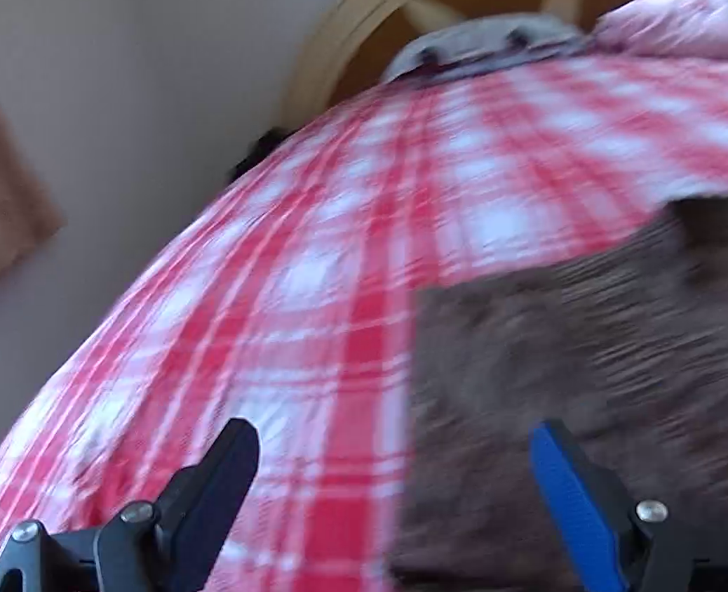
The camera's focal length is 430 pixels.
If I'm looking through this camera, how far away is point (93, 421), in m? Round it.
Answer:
0.29 m or so.
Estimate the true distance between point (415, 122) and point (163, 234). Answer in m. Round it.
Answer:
approx 1.16 m
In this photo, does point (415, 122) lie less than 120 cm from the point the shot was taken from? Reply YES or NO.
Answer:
YES.
